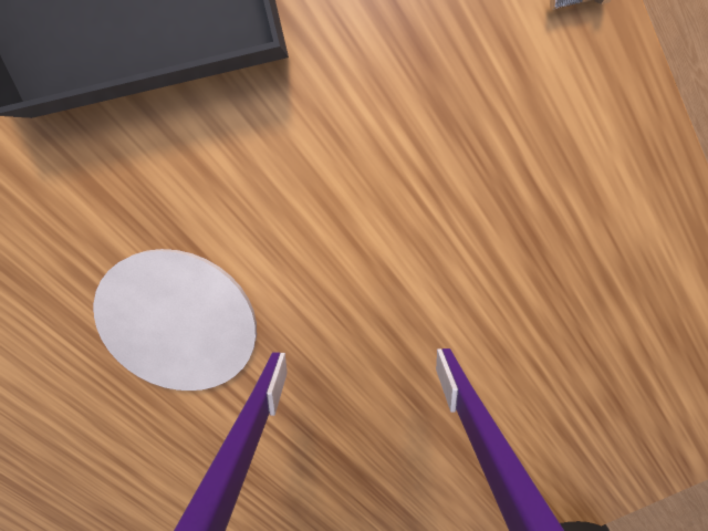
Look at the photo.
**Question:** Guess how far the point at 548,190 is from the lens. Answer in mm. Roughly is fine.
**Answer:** 196 millimetres

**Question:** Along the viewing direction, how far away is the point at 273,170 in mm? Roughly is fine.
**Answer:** 192 millimetres

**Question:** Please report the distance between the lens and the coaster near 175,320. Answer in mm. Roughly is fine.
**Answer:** 221 millimetres

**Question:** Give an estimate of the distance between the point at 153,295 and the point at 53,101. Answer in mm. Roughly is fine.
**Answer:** 112 millimetres

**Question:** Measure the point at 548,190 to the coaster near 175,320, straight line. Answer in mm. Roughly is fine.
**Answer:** 243 millimetres

